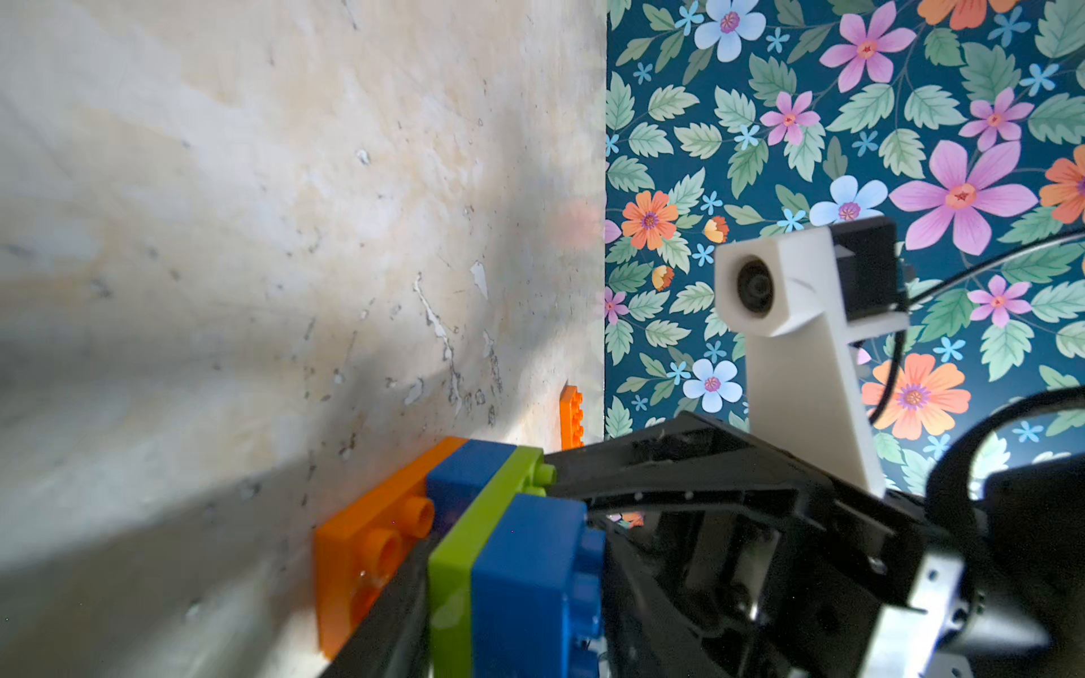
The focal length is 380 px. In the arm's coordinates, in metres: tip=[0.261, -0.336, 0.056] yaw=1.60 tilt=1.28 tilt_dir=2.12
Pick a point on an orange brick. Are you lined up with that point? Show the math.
Orange brick: pixel (363, 542)
Going straight down, the gripper lands at: (414, 536)
Gap right in the image ≈ -0.016 m
Gap up in the image ≈ 0.004 m
Image right, in the arm's axes = (cos(yaw), sin(yaw)) = (cos(1.60), sin(1.60)) = (-0.029, 1.000)
Image up, in the arm's axes = (-sin(yaw), cos(yaw)) = (-1.000, -0.029)
Move = gap right · image right + gap up · image up = -0.016 · (-0.029, 1.000) + 0.004 · (-1.000, -0.029) = (-0.004, -0.016) m
Goal = tip + move = (0.261, -0.336) + (-0.004, -0.016) = (0.257, -0.352) m
Distance to move = √((-0.004)² + (-0.016)²) = 0.016 m
Lined up (within 0.02 m)? 0.016 < 0.02, so yes
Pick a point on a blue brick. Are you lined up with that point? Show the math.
Blue brick: pixel (465, 472)
Going straight down, the gripper lands at: (414, 536)
Gap right in the image ≈ 0.015 m
Gap up in the image ≈ 0.013 m
Image right, in the arm's axes = (cos(yaw), sin(yaw)) = (cos(1.60), sin(1.60)) = (-0.029, 1.000)
Image up, in the arm's axes = (-sin(yaw), cos(yaw)) = (-1.000, -0.029)
Move = gap right · image right + gap up · image up = 0.015 · (-0.029, 1.000) + 0.013 · (-1.000, -0.029) = (-0.013, 0.015) m
Goal = tip + move = (0.261, -0.336) + (-0.013, 0.015) = (0.248, -0.321) m
Distance to move = √((-0.013)² + 0.015²) = 0.01985 m
Lined up (within 0.02 m)? 0.01985 < 0.02, so yes
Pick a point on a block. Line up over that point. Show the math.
Block: pixel (537, 591)
Going straight down, the gripper lands at: (414, 536)
Gap right in the image ≈ -0.024 m (measured in the arm's xy plane; from this camera angle, the point appears right of the landing spot)
Gap up in the image ≈ 0.007 m (measured in the arm's xy plane; from this camera angle, the point appears below the landing spot)
Image right, in the arm's axes = (cos(yaw), sin(yaw)) = (cos(1.60), sin(1.60)) = (-0.029, 1.000)
Image up, in the arm's axes = (-sin(yaw), cos(yaw)) = (-1.000, -0.029)
Move = gap right · image right + gap up · image up = -0.024 · (-0.029, 1.000) + 0.007 · (-1.000, -0.029) = (-0.006, -0.024) m
Goal = tip + move = (0.261, -0.336) + (-0.006, -0.024) = (0.255, -0.360) m
Distance to move = √((-0.006)² + (-0.024)²) = 0.025 m
Lined up before moving (within 0.02 m)? 0.025 ≥ 0.02, so no
